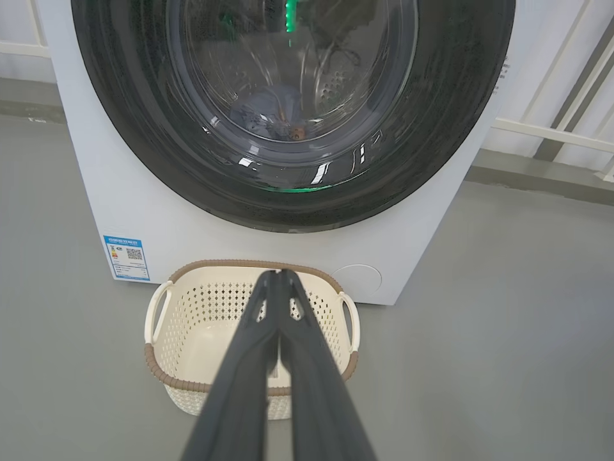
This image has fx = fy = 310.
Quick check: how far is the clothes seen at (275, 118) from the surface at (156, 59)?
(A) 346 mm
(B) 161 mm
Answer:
B
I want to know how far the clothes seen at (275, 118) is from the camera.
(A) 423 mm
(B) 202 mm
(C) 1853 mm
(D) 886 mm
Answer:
A
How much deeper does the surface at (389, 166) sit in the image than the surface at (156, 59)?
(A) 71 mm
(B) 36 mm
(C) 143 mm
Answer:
A
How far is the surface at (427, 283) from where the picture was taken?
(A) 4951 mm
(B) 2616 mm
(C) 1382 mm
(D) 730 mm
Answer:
D
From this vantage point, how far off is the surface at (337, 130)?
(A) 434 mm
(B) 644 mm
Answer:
A
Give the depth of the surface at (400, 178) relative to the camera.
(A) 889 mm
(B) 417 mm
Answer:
B
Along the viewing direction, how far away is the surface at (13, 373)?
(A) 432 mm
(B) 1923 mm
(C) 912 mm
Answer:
A
